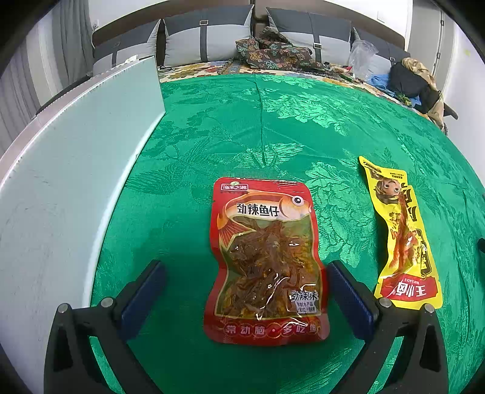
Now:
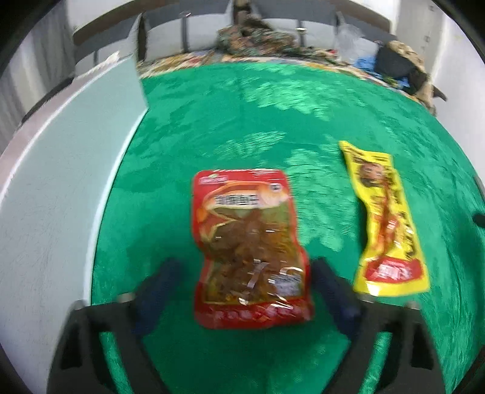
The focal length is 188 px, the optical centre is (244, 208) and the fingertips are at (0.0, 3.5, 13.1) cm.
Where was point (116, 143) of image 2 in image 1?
[130, 143]
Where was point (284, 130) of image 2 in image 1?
[303, 143]
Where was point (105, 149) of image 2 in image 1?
[119, 147]
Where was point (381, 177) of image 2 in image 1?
[398, 194]
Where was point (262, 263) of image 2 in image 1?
[281, 277]
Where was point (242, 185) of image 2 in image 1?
[263, 195]
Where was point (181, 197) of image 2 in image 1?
[195, 203]
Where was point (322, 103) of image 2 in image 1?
[340, 118]
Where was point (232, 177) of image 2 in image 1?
[253, 186]
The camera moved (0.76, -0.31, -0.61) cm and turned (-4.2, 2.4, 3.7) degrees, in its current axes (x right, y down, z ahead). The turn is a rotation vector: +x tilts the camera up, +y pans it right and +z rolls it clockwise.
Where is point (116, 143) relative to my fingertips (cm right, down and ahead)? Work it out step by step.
Same point in image 1: (130, 143)
Lens distortion: too large to triangulate
Depth by eye ~ 16.2 cm
Right of the camera ~ -14.1 cm
Down from the camera ~ -7.2 cm
From the fingertips = (right, down, depth) - fingertips = (-14.1, -7.2, 16.2) - (0.0, 3.5, 13.1) = (-14.1, -10.7, 3.1) cm
Is that point where the fingertips would close? no
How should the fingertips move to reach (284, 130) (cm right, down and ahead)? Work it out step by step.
Same point in image 1: (303, 143)
Lens distortion: small
Corrected for the turn = (303, 143) rotated by (4.2, -2.4, -3.7) degrees = (291, 125)
Disparity in x = 291 - 284 = 7 px, too small to triangulate
Depth by eye ~ 19.5 cm
Right of the camera ~ 4.5 cm
Down from the camera ~ -8.8 cm
From the fingertips = (right, down, depth) - fingertips = (4.5, -8.8, 19.5) - (0.0, 3.5, 13.1) = (4.5, -12.3, 6.4) cm
Is that point where the fingertips would close? no
